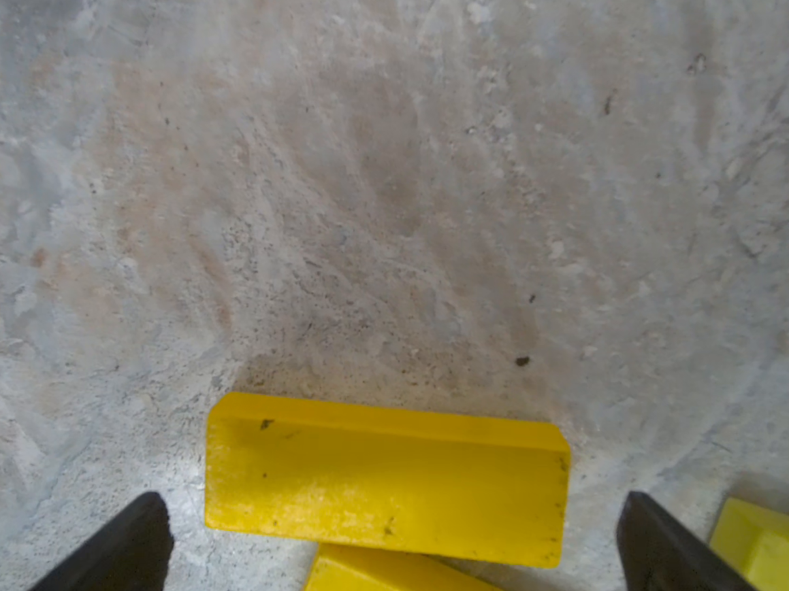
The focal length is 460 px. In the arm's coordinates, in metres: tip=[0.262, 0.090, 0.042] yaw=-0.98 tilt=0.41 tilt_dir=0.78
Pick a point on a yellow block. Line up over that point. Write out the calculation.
Yellow block: at (454, 485)
Where the gripper would land: (395, 461)
Gap right in the image ≈ 0.015 m
Gap up in the image ≈ -0.005 m
Image right, in the arm's axes = (cos(yaw), sin(yaw)) = (cos(-0.98), sin(-0.98)) = (0.557, -0.830)
Image up, in the arm's axes = (-sin(yaw), cos(yaw)) = (0.830, 0.557)
Move = gap right × image right + gap up × image up = 0.015 × (0.557, -0.830) + (-0.005) × (0.830, 0.557) = (0.004, -0.015) m
Goal = tip + move = (0.262, 0.090) + (0.004, -0.015) = (0.266, 0.075) m
Length of the move = √(0.004² + (-0.015)²) = 0.016 m
Lined up to begin with (within 0.02 m)? 0.016 < 0.02, so yes
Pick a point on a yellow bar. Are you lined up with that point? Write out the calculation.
Yellow bar: at (372, 590)
Where the gripper would land: (395, 461)
Gap right in the image ≈ -0.006 m
Gap up in the image ≈ -0.032 m
Image right, in the arm's axes = (cos(yaw), sin(yaw)) = (cos(-0.98), sin(-0.98)) = (0.557, -0.830)
Image up, in the arm's axes = (-sin(yaw), cos(yaw)) = (0.830, 0.557)
Move = gap right × image right + gap up × image up = -0.006 × (0.557, -0.830) + (-0.032) × (0.830, 0.557) = (-0.030, -0.013) m
Goal = tip + move = (0.262, 0.090) + (-0.030, -0.013) = (0.232, 0.077) m
Length of the move = √((-0.030)² + (-0.013)²) = 0.033 m
Lined up (within 0.02 m)? 0.033 ≥ 0.02, so no
